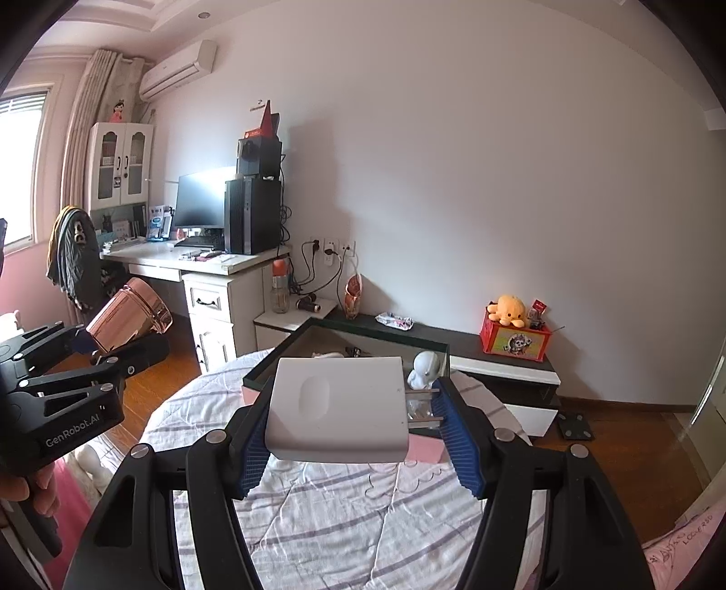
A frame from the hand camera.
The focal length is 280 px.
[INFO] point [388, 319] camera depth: 146cm
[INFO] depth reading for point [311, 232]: 148cm
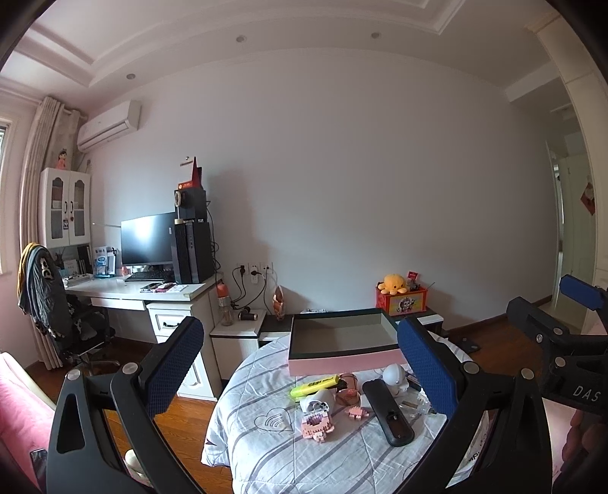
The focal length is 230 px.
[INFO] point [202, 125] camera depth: 155cm
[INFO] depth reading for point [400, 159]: 156cm
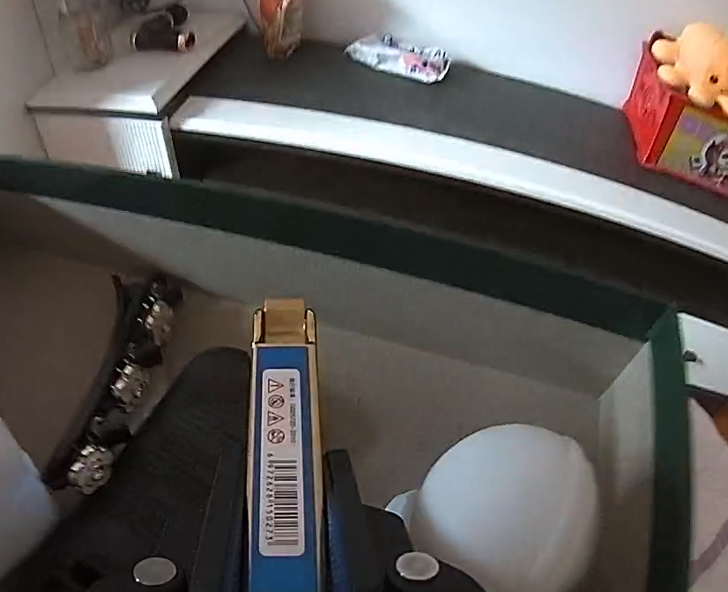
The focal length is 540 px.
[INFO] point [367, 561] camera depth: 8cm
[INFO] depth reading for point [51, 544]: 13cm
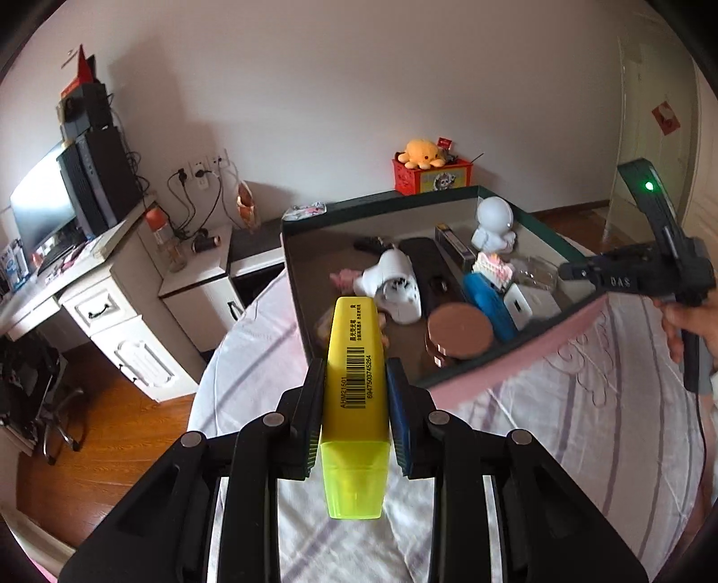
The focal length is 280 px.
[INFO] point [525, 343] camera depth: 16cm
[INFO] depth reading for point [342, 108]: 100cm
